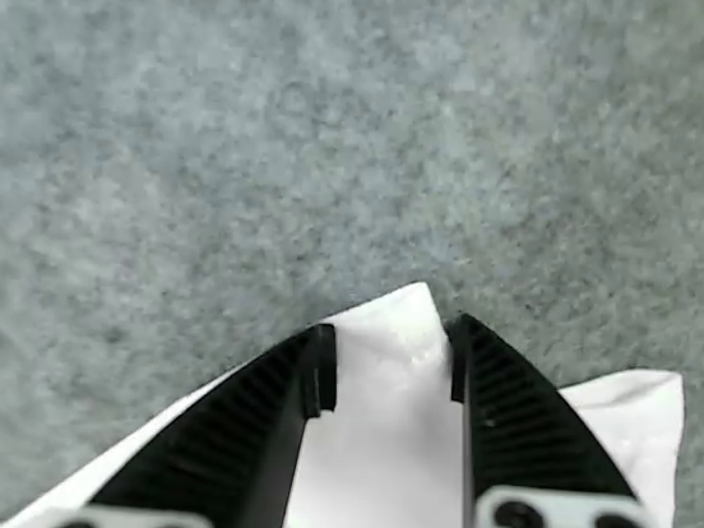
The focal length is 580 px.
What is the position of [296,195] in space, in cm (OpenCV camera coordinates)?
(-1.0, -1.3, 10.7)

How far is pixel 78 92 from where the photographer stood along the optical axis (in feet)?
0.315

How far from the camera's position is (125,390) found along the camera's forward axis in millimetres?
118

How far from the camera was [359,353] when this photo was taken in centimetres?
12.0

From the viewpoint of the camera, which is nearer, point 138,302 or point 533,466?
point 533,466

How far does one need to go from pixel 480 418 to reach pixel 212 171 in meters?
0.063

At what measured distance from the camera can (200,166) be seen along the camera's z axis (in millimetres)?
103

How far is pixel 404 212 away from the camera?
11.1 centimetres

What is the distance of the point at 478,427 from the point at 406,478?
4.4 cm

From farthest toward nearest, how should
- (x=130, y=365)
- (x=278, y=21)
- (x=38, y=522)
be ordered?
(x=130, y=365) → (x=278, y=21) → (x=38, y=522)

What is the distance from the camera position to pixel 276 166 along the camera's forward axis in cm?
10.5

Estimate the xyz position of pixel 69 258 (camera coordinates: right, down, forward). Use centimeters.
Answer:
(-5.1, -0.1, 10.6)

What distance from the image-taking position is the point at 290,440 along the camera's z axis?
4.22 inches

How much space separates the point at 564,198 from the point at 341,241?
0.045 m

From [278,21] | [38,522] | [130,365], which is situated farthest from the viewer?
[130,365]

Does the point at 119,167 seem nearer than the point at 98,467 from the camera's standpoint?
Yes

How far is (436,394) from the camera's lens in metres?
0.124

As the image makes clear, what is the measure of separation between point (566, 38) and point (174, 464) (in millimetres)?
97

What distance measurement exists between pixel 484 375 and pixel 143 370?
0.066 m

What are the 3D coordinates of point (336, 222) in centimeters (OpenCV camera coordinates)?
(-0.3, -0.8, 11.0)

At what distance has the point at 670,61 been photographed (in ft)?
0.353
